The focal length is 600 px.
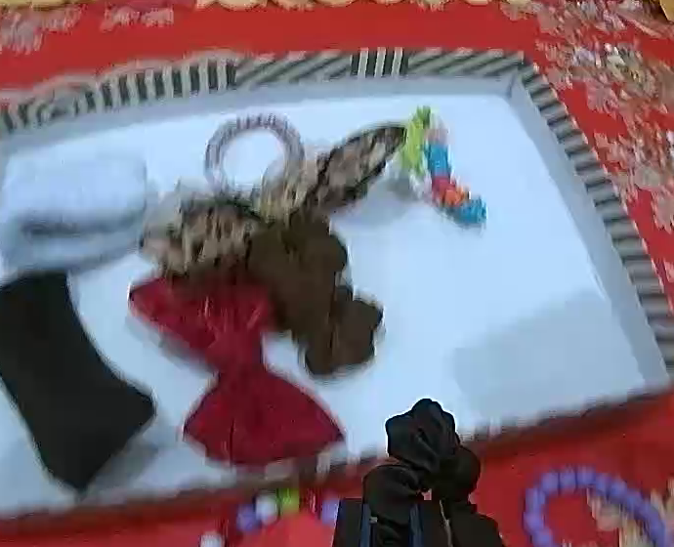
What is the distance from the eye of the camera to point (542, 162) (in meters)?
0.347

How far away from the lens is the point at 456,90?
0.369m

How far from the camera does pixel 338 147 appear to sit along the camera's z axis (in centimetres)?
27.9

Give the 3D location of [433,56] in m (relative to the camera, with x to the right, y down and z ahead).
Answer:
(0.055, -0.132, 0.343)

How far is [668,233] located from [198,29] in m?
0.346

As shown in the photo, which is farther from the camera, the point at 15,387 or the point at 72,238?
the point at 72,238

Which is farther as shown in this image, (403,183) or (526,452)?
(403,183)

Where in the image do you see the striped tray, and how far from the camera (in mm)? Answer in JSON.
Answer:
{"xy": [599, 198], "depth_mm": 302}

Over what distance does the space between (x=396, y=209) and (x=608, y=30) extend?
1.032 ft

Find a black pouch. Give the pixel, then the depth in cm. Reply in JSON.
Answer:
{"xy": [57, 374], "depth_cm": 21.7}

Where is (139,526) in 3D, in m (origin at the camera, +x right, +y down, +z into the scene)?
(-0.082, 0.099, 0.219)

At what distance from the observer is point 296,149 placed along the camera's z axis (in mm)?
330

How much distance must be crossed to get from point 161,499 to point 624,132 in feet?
1.217

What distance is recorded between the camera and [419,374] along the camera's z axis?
264 mm

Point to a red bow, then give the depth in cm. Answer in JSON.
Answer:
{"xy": [252, 374], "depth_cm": 24.0}

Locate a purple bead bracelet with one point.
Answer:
[599, 535]

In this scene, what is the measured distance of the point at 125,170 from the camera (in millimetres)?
280

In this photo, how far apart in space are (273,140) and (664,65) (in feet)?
1.150

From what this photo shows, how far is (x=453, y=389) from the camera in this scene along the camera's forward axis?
10.28 inches

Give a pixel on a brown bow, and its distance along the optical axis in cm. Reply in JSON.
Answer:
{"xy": [296, 267], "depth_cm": 26.1}

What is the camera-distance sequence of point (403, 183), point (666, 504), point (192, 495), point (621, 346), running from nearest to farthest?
1. point (192, 495)
2. point (666, 504)
3. point (621, 346)
4. point (403, 183)

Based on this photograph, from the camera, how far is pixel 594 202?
307mm
